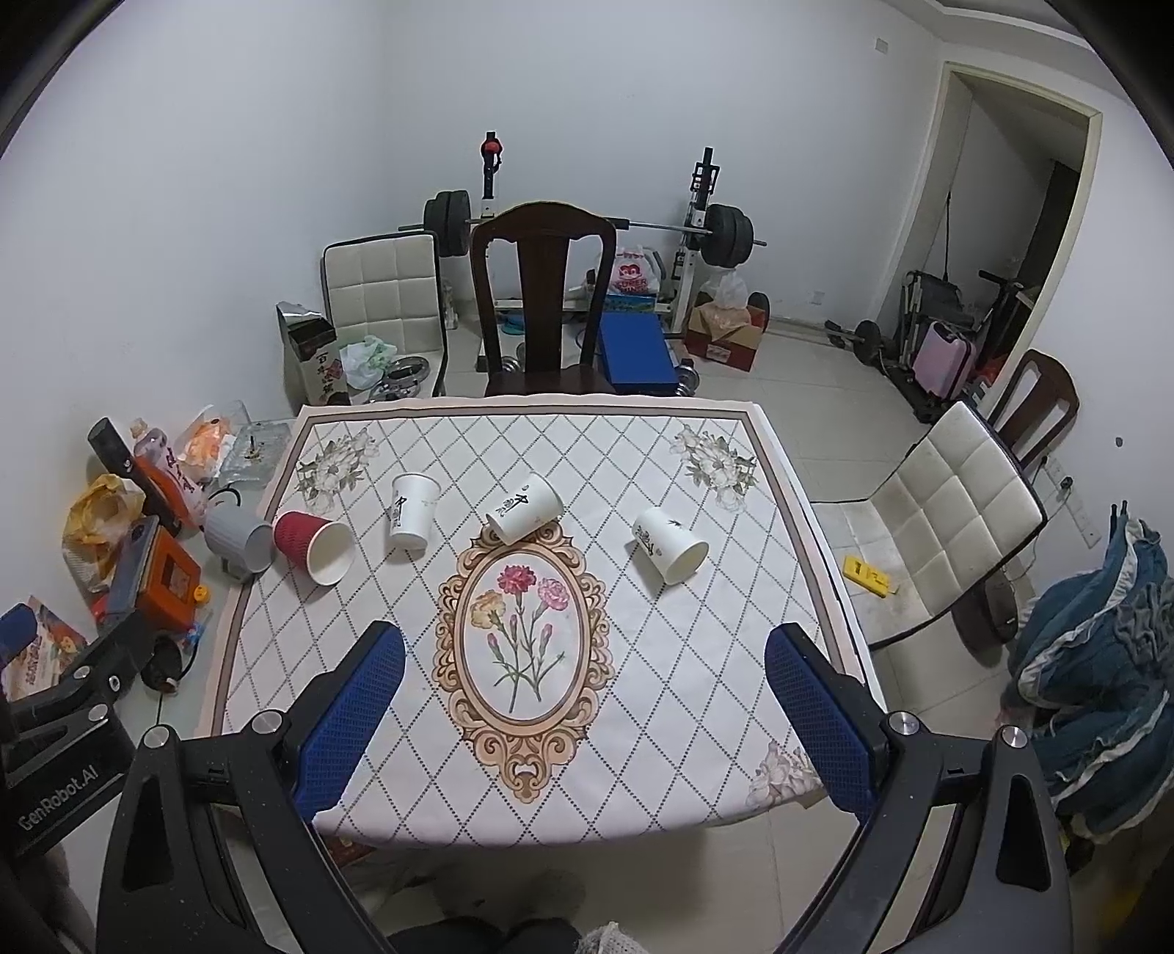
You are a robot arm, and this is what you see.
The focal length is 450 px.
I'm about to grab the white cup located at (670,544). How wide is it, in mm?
60 mm

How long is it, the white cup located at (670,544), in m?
0.102 m

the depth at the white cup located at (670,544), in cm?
54.8 cm

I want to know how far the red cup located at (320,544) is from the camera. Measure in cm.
50.4 cm

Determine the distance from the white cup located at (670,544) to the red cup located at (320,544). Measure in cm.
44.4 cm

